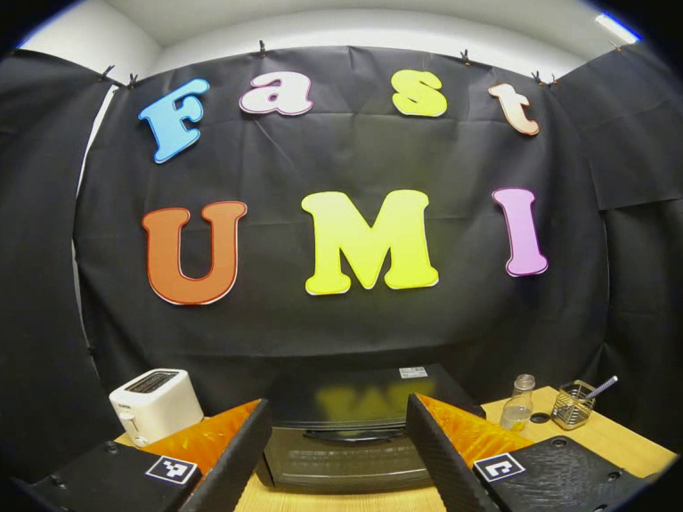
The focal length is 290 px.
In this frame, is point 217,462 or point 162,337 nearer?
point 217,462

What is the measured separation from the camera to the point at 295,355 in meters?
0.611

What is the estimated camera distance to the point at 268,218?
0.686 meters

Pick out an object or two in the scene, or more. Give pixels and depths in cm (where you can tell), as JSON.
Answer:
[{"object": "black electric oven", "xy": [348, 439], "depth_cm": 25.7}, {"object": "small clear bottle", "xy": [517, 403]}, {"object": "utensil", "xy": [575, 402]}, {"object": "white toaster", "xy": [157, 403], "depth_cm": 37.2}]

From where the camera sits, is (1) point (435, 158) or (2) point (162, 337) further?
(1) point (435, 158)

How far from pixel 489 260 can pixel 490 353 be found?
27.9 centimetres

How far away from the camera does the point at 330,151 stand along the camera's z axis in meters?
0.727

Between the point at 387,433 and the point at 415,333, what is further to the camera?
the point at 415,333

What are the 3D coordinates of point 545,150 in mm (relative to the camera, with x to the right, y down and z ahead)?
(689, -429, 725)

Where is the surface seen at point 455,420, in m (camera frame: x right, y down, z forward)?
(0.052, 0.083, 0.101)

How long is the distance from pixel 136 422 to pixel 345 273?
58.7cm

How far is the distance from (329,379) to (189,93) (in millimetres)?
1028

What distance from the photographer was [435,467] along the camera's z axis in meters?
0.078

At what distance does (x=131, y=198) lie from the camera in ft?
2.078

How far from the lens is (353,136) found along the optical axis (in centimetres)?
73.7

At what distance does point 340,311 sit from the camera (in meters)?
0.643

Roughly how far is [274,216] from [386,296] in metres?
0.352

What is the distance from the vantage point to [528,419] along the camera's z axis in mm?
321
